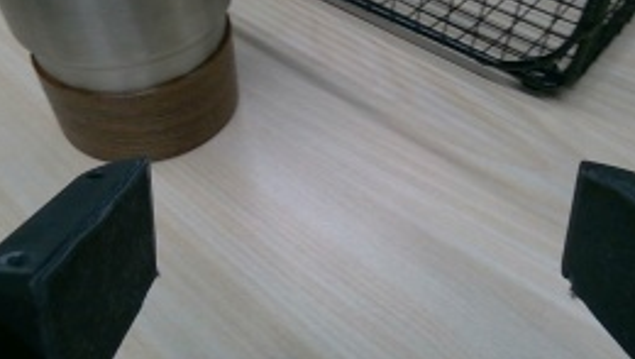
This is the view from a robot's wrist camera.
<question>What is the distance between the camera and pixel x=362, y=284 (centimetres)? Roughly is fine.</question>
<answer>Its depth is about 16 cm.</answer>
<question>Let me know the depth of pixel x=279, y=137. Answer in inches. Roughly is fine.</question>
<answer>8 in or so.</answer>
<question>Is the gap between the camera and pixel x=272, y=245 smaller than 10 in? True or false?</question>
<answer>true</answer>
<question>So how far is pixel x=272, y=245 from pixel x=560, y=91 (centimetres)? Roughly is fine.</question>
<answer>They're about 14 cm apart.</answer>
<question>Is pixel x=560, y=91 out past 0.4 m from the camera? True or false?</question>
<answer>false</answer>
